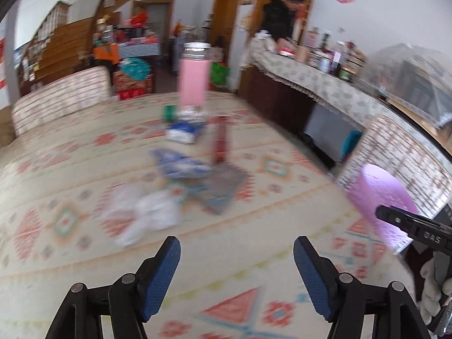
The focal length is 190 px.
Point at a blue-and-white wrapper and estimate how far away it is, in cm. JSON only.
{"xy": [179, 166], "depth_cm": 25.6}
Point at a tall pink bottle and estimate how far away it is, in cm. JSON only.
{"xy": [193, 80], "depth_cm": 40.5}
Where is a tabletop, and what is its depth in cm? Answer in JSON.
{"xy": [81, 174], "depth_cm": 26.4}
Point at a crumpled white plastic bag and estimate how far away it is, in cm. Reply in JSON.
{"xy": [147, 215], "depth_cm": 21.2}
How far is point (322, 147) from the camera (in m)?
1.736
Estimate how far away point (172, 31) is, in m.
3.260
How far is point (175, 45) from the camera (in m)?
2.919
